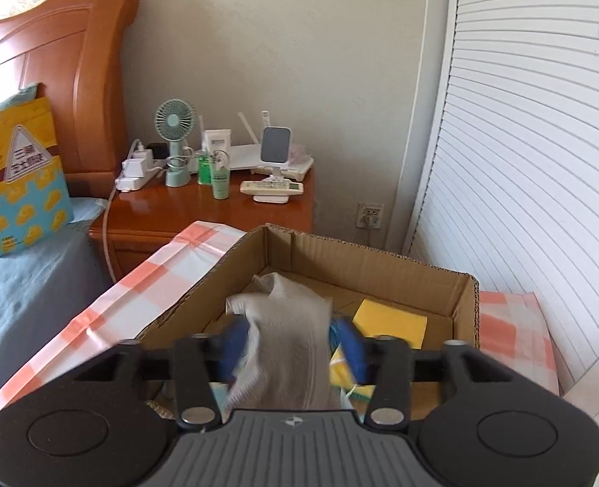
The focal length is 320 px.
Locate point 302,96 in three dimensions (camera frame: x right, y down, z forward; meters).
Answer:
(0.009, -0.403, 0.815)

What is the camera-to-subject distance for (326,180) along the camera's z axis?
95.7 centimetres

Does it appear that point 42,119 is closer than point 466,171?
Yes

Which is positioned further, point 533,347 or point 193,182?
point 193,182

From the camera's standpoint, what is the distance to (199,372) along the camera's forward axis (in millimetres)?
73

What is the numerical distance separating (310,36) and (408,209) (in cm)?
59.5

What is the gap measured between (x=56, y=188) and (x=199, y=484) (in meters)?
0.76

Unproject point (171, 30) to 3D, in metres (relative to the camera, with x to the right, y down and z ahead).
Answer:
(-0.351, -0.594, 0.693)

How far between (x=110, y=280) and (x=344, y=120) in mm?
740

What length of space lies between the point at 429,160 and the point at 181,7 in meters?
0.82

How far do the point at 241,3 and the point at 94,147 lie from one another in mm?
537

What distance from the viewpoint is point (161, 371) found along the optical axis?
83mm

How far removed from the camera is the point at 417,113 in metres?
0.81

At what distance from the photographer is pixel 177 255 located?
425mm

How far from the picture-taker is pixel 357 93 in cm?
80.3

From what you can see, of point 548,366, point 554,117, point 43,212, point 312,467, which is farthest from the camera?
point 43,212

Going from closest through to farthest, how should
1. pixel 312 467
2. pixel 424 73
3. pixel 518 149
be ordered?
pixel 312 467
pixel 518 149
pixel 424 73

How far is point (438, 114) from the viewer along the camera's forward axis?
763 millimetres

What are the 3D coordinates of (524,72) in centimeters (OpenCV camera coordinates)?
(38.1, -29.0, 38.4)

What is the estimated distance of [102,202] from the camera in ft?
2.33

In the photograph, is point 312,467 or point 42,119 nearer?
point 312,467

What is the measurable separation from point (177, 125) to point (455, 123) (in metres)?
0.67

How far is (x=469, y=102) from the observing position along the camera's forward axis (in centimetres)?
59.7
